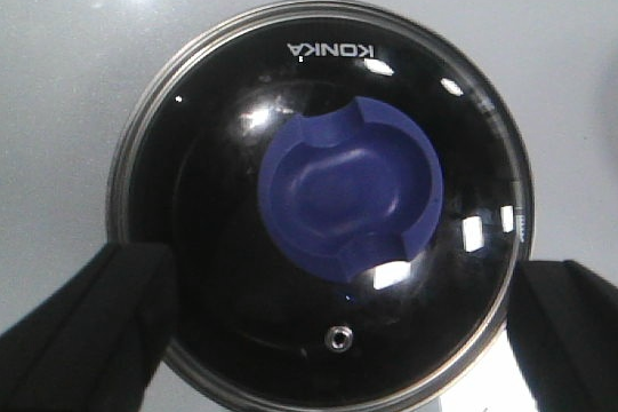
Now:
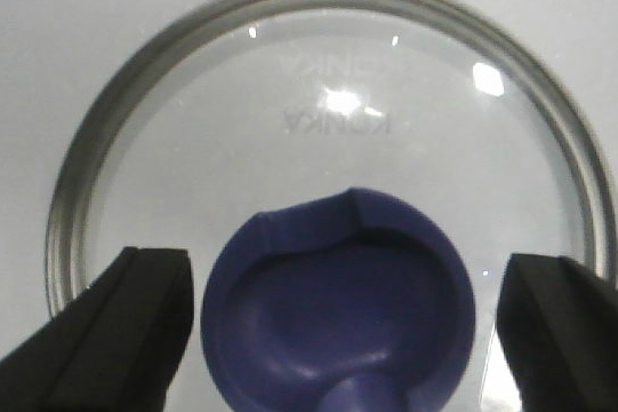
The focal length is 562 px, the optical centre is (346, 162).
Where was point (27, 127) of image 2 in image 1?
out of view
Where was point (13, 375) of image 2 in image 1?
on the gripper
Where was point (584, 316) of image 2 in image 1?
on the gripper
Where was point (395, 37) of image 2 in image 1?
out of view
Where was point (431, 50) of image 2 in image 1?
out of view
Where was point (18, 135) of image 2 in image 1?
out of view
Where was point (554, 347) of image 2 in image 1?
on the gripper
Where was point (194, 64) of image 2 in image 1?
out of view
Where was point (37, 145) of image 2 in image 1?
out of view
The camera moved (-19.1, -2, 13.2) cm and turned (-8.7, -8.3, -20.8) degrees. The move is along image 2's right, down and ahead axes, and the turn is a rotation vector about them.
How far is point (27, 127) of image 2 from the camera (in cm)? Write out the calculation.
Match in image 1: out of view, so can't triangulate
Depth ≈ 17.2 cm
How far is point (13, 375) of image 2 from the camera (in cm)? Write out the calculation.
Match in image 1: it moves with the camera, so can't triangulate
Depth ≈ 7.4 cm
